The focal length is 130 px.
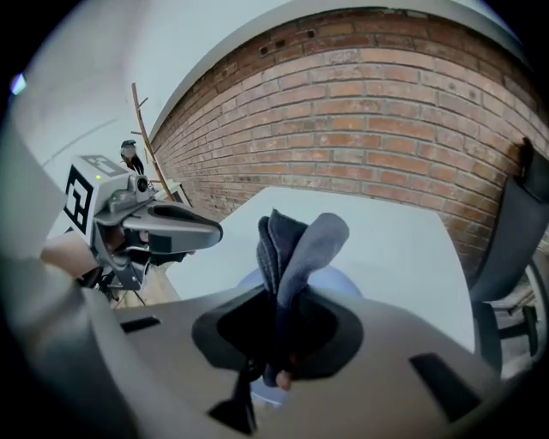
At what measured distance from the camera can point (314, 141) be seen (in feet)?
1.480

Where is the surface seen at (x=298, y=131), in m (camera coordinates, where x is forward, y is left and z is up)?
(0.458, -0.083, 0.350)

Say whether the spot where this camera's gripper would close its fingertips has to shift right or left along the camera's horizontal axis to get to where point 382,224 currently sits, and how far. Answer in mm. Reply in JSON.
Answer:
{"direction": "right", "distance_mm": 337}

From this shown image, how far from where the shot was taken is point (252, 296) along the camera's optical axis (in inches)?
3.01

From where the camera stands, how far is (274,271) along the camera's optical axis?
9.9cm

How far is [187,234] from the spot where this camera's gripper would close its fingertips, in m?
0.092

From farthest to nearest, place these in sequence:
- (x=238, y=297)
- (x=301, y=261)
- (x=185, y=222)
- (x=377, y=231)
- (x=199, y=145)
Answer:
(x=199, y=145)
(x=377, y=231)
(x=185, y=222)
(x=301, y=261)
(x=238, y=297)

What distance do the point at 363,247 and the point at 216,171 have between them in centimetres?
100.6

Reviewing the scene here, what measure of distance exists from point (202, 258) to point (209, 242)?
288mm

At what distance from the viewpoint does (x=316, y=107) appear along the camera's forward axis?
1.216ft

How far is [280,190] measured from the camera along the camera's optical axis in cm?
63.9

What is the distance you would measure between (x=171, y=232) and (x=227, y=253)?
276 mm

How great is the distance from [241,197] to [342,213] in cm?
70.3

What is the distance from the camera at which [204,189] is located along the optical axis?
1.160m

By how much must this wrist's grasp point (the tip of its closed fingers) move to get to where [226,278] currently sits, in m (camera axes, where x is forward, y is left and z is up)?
(0.190, 0.121, -0.095)

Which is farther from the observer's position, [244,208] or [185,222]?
[244,208]

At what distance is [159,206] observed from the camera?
0.412 ft

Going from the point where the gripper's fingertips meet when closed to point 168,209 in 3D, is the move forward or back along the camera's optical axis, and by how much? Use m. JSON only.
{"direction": "forward", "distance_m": 0.029}

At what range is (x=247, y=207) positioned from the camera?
56.4cm

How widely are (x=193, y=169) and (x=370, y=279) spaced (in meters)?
1.437

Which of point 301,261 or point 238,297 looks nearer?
point 238,297

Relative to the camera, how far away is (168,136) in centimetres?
99.4

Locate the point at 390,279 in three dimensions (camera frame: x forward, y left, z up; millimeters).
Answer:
(219, -250, -134)

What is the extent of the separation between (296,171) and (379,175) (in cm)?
34.5

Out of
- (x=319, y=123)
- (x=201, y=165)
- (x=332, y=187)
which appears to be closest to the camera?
(x=319, y=123)

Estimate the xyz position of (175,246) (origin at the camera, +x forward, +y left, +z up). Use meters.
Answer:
(0.110, 0.104, -0.028)
